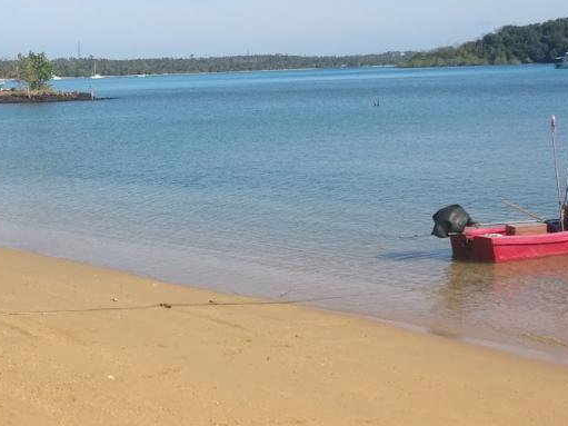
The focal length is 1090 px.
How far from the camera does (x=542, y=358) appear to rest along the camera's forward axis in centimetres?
1121

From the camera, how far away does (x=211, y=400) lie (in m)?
7.99

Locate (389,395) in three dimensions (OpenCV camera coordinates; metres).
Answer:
(0.82, 1.44, 8.71)

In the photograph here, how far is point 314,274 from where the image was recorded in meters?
16.0

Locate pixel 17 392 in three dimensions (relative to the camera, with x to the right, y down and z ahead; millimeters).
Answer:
(-1908, 1287, 7609)

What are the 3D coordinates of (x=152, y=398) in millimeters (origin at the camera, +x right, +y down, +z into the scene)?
(-956, 1358, 7862)

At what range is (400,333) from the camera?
11.7m

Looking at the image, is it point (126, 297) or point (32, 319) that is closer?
point (32, 319)

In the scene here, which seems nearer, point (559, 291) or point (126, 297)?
point (126, 297)

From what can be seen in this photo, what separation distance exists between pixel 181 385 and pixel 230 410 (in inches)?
27.8

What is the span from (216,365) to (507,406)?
235 centimetres

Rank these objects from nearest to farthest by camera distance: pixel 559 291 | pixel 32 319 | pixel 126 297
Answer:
pixel 32 319, pixel 126 297, pixel 559 291

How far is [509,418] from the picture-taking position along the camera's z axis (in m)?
8.42

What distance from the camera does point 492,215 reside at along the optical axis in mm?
24542

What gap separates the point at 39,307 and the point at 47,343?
1885mm

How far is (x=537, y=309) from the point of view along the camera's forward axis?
45.8 feet

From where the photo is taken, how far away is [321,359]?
32.0 ft

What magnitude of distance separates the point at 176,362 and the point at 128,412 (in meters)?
1.75

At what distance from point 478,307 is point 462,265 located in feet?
9.66

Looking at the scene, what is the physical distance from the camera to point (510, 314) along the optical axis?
1368 centimetres

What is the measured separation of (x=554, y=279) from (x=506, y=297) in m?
1.56

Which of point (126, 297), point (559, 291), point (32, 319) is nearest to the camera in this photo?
point (32, 319)
